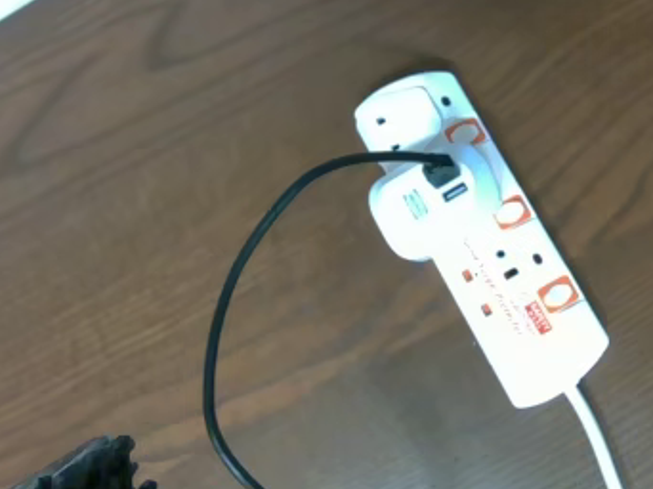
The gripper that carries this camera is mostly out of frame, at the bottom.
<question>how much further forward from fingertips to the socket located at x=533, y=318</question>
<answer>Roughly 23.2 cm ahead of the tips.</answer>
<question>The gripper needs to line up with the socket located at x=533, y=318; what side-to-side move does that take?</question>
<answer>6.4 cm right, roughly.</answer>
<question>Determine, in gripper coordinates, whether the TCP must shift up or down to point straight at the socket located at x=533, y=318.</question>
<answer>Go down.</answer>
